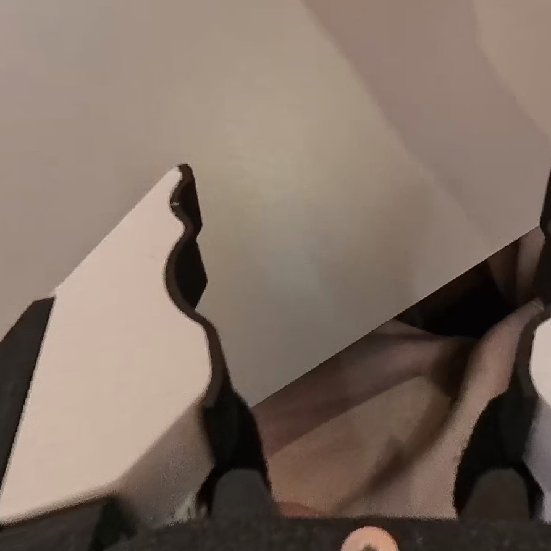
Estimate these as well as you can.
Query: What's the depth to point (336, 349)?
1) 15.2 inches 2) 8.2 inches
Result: 2
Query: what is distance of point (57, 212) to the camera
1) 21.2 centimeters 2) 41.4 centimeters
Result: 1
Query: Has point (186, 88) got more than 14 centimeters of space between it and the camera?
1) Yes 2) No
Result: 1
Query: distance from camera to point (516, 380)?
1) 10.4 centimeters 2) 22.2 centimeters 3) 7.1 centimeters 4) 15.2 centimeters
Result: 3
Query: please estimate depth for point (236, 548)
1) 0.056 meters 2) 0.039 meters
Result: 1
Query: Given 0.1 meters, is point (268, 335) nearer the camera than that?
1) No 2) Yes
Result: 1
